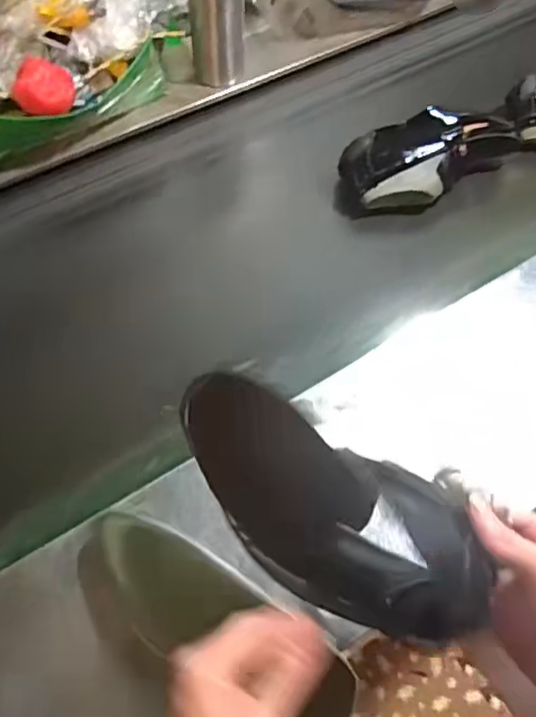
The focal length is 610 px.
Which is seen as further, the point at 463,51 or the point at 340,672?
the point at 340,672

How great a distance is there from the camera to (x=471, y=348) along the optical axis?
0.74 m

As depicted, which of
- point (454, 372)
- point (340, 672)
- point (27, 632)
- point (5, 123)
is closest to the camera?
point (27, 632)

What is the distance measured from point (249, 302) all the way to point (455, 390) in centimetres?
27.2

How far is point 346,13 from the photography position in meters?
1.03

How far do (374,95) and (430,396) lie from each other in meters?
0.53

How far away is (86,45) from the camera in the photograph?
80.1cm

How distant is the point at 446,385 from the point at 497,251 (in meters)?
0.23

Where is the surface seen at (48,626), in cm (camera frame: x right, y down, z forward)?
(-20.3, 24.7, 57.6)

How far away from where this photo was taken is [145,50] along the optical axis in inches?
32.31

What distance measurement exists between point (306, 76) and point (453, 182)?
34.1 centimetres

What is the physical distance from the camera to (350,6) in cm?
102.6

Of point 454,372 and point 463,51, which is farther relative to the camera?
point 463,51

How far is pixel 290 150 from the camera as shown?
0.98 m

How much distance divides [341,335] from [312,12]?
59.7cm

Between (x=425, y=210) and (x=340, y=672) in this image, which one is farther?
(x=340, y=672)

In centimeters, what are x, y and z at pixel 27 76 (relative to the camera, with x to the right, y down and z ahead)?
(-29.4, -34.5, 72.8)

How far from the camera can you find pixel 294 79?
3.274ft

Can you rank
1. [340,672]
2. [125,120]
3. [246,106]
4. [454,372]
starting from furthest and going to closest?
[340,672], [246,106], [125,120], [454,372]

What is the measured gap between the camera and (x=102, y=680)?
1.935 feet

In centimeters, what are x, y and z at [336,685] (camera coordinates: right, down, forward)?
(14.4, 68.5, 131.7)

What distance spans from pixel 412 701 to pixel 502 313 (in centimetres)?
94.1

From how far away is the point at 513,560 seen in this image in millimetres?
397
